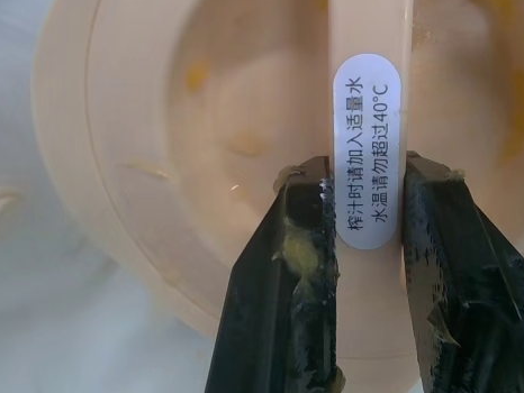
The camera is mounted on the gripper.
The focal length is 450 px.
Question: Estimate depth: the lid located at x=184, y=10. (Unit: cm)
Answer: about 9.2 cm

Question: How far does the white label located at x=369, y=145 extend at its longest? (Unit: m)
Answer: about 0.041 m

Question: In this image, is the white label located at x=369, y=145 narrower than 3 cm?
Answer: yes

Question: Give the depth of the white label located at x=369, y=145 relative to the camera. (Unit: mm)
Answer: about 87 mm

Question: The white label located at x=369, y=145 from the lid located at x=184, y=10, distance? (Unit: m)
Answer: about 0.047 m

